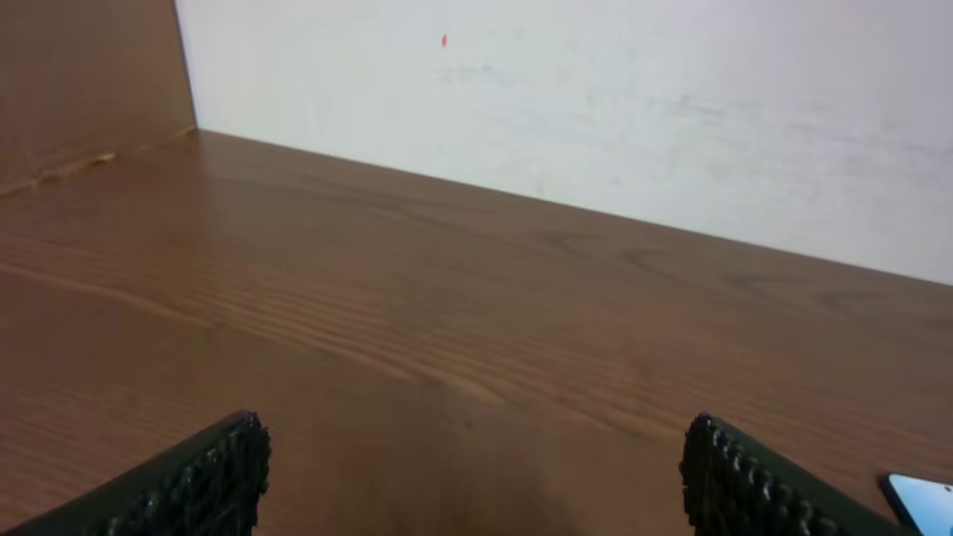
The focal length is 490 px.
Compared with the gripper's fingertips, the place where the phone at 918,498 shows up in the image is lower.
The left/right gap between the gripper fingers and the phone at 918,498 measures 26 cm to the right.
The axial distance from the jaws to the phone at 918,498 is 13 cm.
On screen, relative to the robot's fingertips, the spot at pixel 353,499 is lower.
